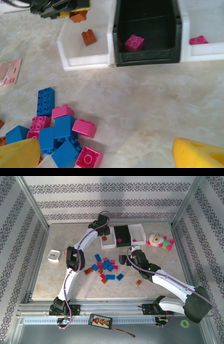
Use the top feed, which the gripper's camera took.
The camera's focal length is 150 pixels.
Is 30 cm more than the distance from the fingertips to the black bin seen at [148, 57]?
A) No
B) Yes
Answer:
B) Yes
